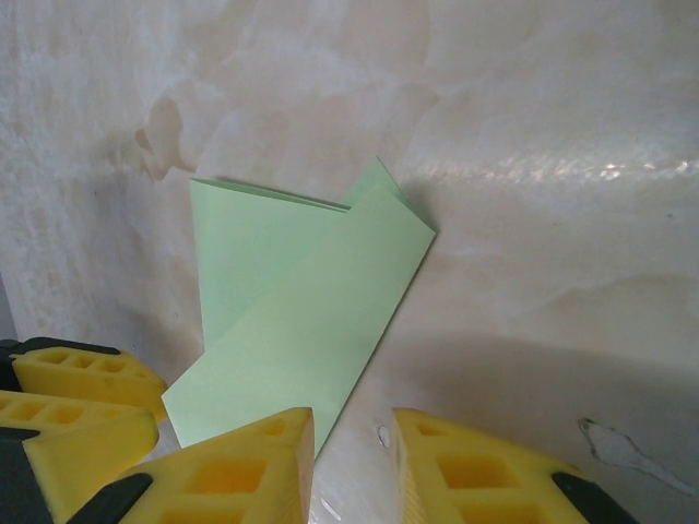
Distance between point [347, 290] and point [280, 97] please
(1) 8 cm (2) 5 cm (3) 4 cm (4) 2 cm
(2)

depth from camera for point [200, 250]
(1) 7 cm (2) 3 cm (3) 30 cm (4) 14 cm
(4)

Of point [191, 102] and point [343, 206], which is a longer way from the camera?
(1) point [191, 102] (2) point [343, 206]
(1)

